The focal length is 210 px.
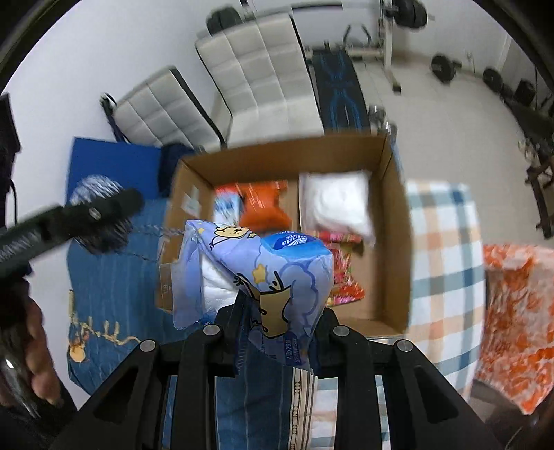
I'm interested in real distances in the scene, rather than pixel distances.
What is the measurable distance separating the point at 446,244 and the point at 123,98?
45.32 inches

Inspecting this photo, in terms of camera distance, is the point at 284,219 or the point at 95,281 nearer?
the point at 284,219

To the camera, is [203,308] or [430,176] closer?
[203,308]

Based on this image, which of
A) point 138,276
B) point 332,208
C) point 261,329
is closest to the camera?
point 261,329

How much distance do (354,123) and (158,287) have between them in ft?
4.03

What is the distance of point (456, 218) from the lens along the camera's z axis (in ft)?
0.90

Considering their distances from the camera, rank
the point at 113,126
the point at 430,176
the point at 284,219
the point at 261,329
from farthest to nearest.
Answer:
1. the point at 430,176
2. the point at 113,126
3. the point at 284,219
4. the point at 261,329

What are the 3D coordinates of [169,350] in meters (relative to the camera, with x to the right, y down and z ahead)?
(-0.042, 0.046, 0.069)

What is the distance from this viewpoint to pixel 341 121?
3.504 feet

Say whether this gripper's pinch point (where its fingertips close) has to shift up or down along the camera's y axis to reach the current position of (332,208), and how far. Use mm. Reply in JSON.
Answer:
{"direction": "up", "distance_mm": 72}

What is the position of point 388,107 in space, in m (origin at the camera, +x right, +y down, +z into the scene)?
(0.806, -0.911, 1.156)

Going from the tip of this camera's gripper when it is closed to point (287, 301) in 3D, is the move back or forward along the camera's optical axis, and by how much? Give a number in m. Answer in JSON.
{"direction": "back", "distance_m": 0.044}

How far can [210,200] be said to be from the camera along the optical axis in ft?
1.35

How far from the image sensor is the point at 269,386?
29.7cm

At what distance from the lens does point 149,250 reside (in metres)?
0.43

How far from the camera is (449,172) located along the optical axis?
94.4cm

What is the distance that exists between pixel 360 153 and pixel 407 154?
3.595 ft

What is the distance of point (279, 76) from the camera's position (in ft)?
2.33

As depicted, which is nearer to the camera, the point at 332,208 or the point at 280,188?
the point at 332,208

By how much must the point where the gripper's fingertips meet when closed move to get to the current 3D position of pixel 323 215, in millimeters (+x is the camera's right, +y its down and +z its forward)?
(63, -64, 150)

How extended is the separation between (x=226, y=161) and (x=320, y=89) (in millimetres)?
1203

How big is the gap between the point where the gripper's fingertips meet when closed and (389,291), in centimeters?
20.0

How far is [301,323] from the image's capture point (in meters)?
0.09

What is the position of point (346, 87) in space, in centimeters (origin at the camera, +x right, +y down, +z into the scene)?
(45.8, -95.3, 107.3)

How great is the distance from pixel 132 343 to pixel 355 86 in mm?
1644

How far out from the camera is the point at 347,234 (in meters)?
0.27
